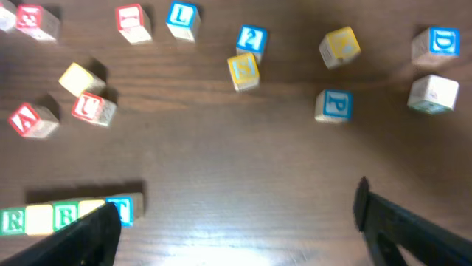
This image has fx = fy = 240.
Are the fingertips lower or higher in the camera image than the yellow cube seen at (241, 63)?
Lower.

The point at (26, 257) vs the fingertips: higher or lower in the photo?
Lower.

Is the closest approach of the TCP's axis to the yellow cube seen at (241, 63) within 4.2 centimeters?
Yes.

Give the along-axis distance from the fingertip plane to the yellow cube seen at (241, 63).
8.1 inches.

